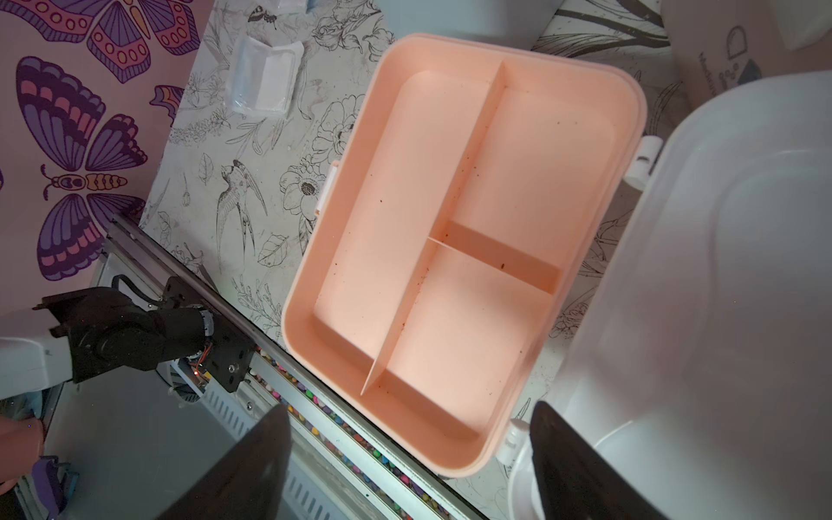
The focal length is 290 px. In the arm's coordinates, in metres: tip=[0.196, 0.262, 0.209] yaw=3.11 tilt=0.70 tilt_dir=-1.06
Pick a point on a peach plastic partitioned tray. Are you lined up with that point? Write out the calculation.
Peach plastic partitioned tray: at (492, 145)
Going straight down, the gripper lands at: (469, 361)
Error right in the picture: about 0.016 m
Error up in the picture: about 0.127 m
Picture right, in the arm's axes = (cos(yaw), sin(yaw)) = (cos(3.11), sin(3.11)) = (-1.000, 0.032)
Picture up, in the arm's axes = (-sin(yaw), cos(yaw)) = (-0.032, -1.000)
Move = error right * picture right + error up * picture up = 0.016 * (-1.000, 0.032) + 0.127 * (-0.032, -1.000) = (-0.020, -0.126) m
Goal = tip + move = (0.196, 0.262) + (-0.020, -0.126) = (0.176, 0.136) m
Length of the move = sqrt((-0.020)^2 + (-0.126)^2) = 0.128 m
Lined up (within 0.02 m)? 0.128 >= 0.02, so no
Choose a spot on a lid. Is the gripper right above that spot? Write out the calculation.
Lid: at (691, 381)
Going straight down, the gripper lands at: (469, 361)
Error right in the picture: about 0.100 m
Error up in the picture: about 0.005 m (measured parallel to the ground, though from here the point appears below the landing spot)
Picture right, in the arm's axes = (cos(yaw), sin(yaw)) = (cos(3.11), sin(3.11)) = (-1.000, 0.032)
Picture up, in the arm's axes = (-sin(yaw), cos(yaw)) = (-0.032, -1.000)
Move = error right * picture right + error up * picture up = 0.100 * (-1.000, 0.032) + 0.005 * (-0.032, -1.000) = (-0.100, -0.002) m
Goal = tip + move = (0.196, 0.262) + (-0.100, -0.002) = (0.096, 0.260) m
Length of the move = sqrt((-0.100)^2 + (-0.002)^2) = 0.100 m
Lined up (within 0.02 m)? 0.100 >= 0.02, so no
